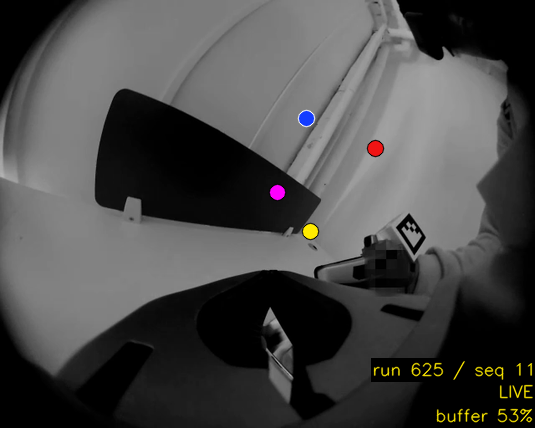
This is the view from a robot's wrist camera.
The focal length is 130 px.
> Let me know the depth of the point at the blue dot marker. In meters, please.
0.490
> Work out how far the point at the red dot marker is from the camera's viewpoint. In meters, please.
0.727
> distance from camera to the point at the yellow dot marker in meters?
0.989
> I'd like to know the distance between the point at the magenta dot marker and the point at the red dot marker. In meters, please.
0.931
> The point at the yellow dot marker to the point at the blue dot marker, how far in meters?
0.793
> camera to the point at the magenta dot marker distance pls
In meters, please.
0.447
